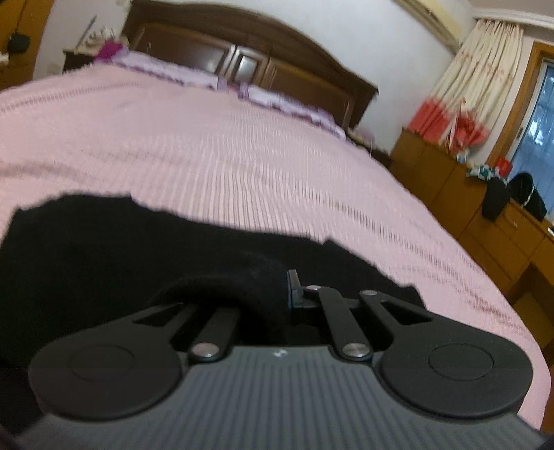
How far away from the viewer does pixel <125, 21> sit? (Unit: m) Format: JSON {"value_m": 1.31}
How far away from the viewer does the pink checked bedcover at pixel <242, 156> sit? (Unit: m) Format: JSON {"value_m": 0.48}
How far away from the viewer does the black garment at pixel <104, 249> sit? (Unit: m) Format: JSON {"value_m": 0.18}
